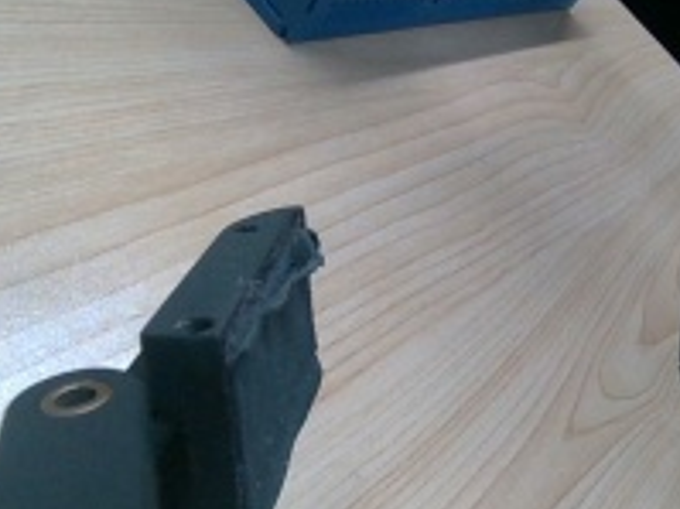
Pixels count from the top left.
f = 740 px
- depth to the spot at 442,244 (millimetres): 263
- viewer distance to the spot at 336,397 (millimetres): 204
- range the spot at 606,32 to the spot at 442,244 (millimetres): 284
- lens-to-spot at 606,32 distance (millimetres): 468
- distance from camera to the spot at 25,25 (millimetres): 235
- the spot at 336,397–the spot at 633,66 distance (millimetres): 354
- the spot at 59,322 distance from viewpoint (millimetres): 184
